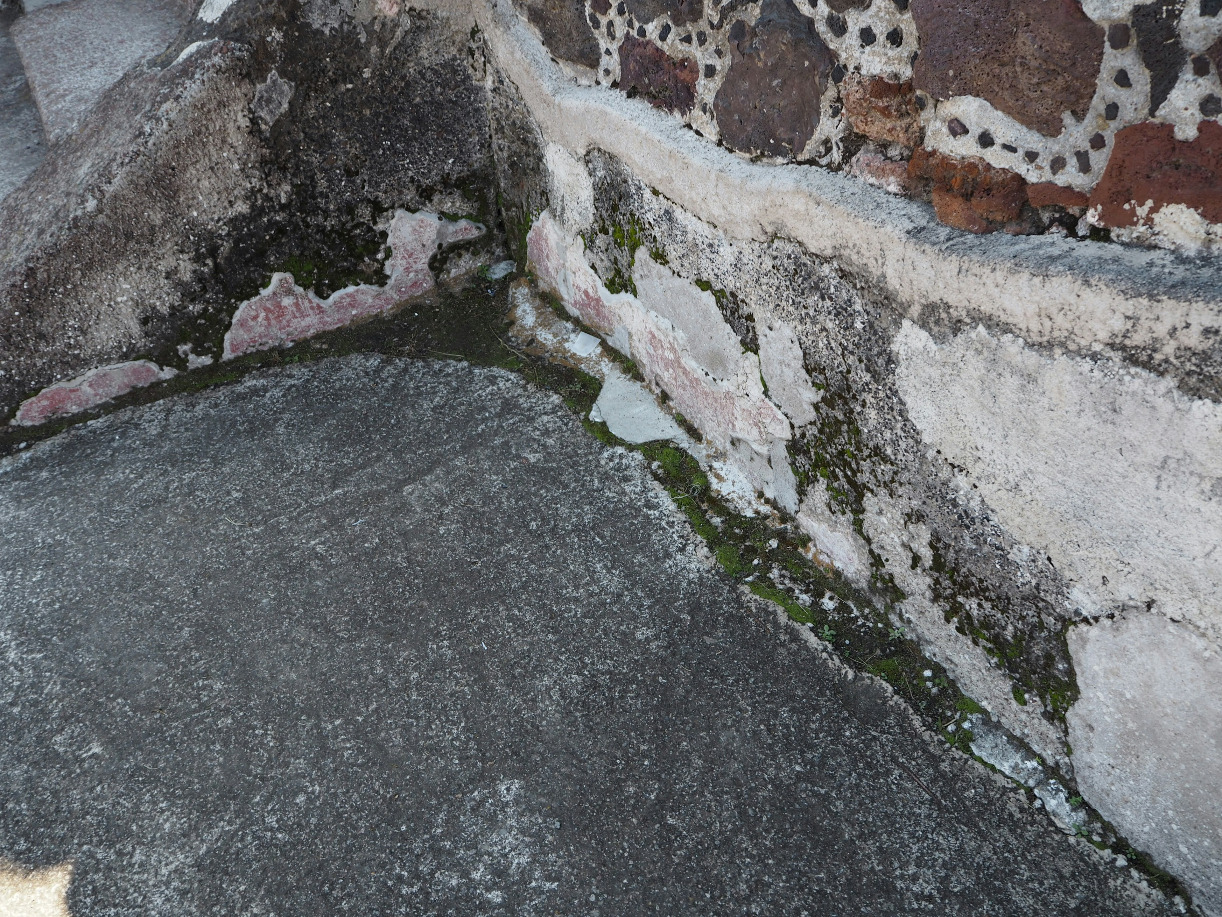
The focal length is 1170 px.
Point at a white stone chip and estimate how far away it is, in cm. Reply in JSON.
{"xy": [633, 411], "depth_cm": 244.3}
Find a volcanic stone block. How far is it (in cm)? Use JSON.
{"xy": [970, 191], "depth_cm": 162.7}
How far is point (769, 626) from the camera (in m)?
2.000
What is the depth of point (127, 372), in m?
2.575
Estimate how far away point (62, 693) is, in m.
1.984
